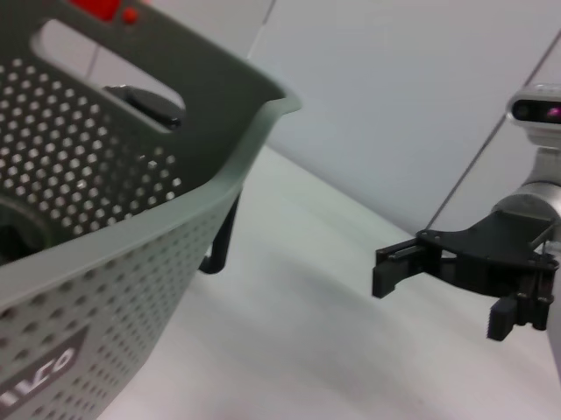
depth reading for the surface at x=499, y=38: 29.8 in.
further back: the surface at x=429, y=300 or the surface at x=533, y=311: The surface at x=429, y=300.
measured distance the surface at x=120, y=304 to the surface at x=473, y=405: 15.6 in.
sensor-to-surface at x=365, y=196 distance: 34.3 in.
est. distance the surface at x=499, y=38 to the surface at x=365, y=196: 11.7 in.
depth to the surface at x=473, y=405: 19.1 in.
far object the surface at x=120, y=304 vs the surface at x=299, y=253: The surface at x=299, y=253.
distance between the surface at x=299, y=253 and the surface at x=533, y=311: 10.8 in.
